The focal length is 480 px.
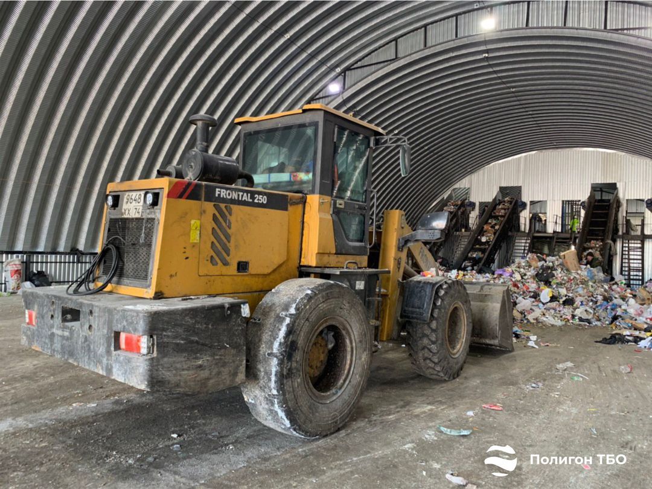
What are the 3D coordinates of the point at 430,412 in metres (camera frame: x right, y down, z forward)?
(0.89, 1.43, 4.10)

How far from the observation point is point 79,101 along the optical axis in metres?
8.53

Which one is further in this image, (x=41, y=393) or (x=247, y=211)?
(x=41, y=393)

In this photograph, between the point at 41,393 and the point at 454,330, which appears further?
the point at 454,330

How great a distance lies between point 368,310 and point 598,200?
61.8 feet

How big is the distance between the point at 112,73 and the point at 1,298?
4.96 meters

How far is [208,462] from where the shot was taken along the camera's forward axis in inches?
122

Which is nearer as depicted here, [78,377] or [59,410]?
[59,410]

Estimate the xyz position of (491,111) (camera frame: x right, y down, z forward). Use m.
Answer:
(5.43, -4.36, 15.77)

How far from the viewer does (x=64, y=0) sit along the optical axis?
7.03 meters

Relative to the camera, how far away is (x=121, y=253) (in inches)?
139

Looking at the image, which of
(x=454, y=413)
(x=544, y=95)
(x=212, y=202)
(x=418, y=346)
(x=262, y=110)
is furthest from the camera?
(x=544, y=95)

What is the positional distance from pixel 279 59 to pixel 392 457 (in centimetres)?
929

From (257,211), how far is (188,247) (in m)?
0.66

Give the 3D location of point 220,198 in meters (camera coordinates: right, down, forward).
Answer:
(-0.75, -0.32, 3.42)

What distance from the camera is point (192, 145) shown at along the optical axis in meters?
10.6

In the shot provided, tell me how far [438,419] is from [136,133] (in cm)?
826

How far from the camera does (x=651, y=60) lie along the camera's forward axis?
419 inches

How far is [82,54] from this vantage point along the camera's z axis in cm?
796

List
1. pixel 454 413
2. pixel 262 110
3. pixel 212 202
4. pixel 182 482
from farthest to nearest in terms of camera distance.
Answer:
pixel 262 110
pixel 454 413
pixel 212 202
pixel 182 482

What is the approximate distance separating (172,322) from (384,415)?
208cm

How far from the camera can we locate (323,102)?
500 inches

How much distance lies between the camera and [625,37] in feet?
33.5
